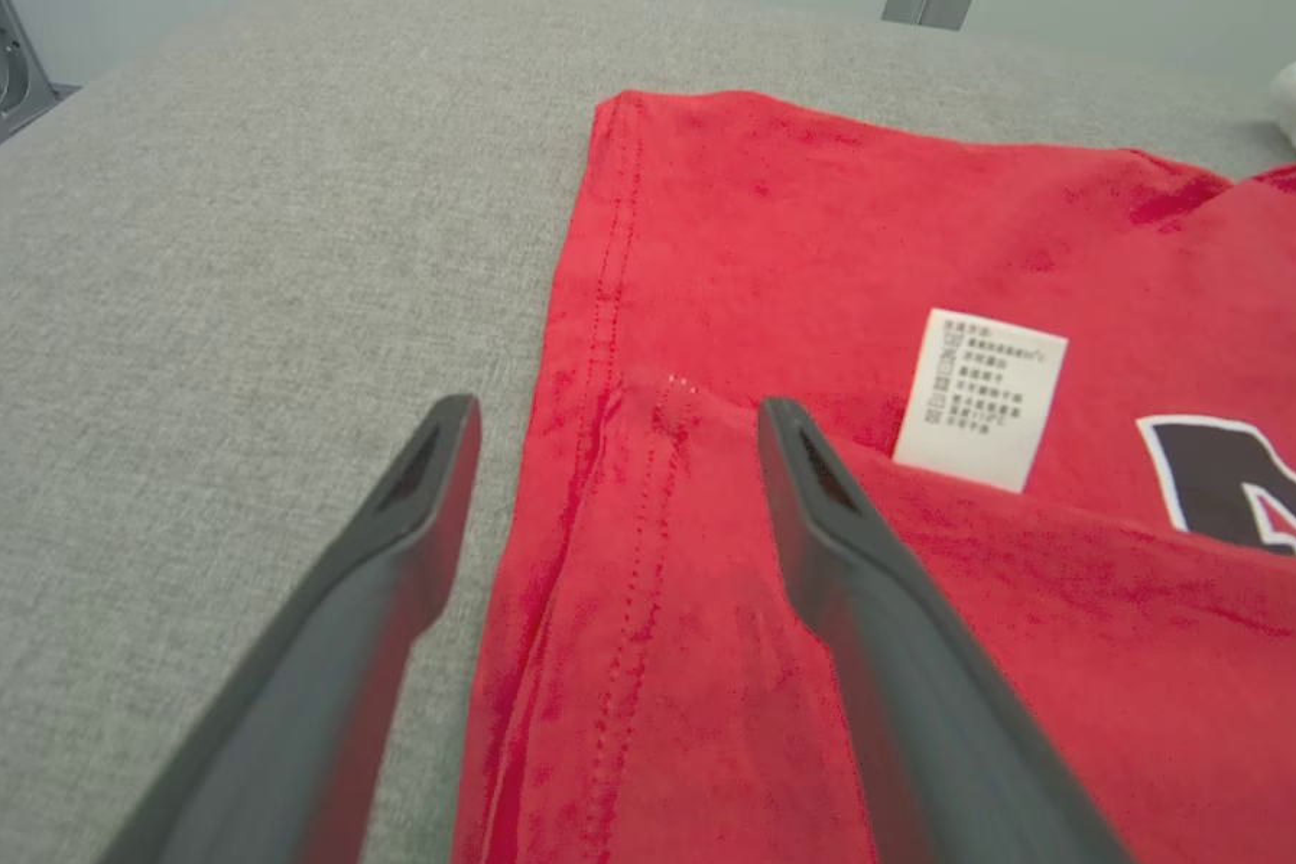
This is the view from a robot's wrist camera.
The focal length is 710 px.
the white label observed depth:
0.139 meters
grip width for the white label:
0.026 meters
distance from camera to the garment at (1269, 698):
0.119 meters
